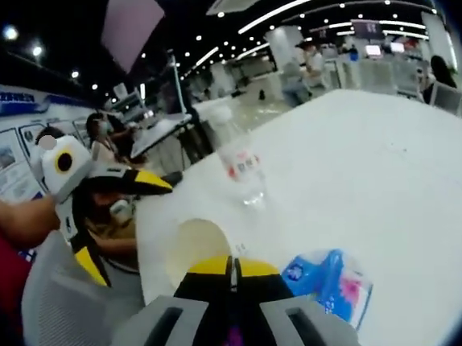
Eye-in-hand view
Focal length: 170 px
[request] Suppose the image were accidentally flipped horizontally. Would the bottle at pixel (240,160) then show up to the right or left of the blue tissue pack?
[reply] right
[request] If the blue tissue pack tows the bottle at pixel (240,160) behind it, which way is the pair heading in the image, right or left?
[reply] right
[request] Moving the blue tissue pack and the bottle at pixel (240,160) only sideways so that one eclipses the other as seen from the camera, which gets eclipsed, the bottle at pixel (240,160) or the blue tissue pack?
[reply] the bottle
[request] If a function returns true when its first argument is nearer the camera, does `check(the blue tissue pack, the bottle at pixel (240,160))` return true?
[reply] yes
